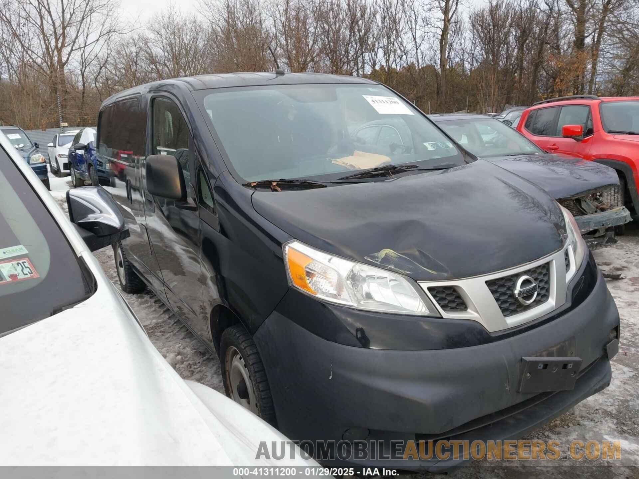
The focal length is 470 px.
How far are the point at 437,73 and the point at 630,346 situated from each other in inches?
1191

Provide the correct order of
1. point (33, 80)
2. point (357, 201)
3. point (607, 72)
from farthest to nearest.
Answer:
1. point (33, 80)
2. point (607, 72)
3. point (357, 201)

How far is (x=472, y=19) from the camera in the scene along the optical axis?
104 feet

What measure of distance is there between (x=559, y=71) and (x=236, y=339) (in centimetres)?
3059

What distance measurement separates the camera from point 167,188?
2.53 metres

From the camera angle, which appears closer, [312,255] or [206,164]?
[312,255]

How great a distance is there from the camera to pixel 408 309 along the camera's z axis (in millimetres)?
1770

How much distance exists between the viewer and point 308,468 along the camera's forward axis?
1.23m

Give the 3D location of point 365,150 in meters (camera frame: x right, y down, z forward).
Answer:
(0.28, -0.55, 2.89)

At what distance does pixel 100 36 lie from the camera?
33.6 metres

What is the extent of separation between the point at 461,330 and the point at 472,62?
114ft

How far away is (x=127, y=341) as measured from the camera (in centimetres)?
127

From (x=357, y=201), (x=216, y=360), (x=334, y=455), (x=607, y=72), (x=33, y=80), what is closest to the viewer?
(x=334, y=455)

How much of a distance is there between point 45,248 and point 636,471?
8.63ft

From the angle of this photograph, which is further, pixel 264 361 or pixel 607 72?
pixel 607 72

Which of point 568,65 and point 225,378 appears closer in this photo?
point 225,378

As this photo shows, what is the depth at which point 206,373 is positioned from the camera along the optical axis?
3246 millimetres

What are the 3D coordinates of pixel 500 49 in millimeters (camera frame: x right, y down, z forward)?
(11887, -12477, 30906)

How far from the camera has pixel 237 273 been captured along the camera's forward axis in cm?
218

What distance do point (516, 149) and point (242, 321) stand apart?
4.88 m

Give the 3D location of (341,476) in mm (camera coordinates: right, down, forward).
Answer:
(94, 1006, 2002)

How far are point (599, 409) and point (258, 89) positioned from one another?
2745 millimetres

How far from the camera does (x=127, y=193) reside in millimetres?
3832
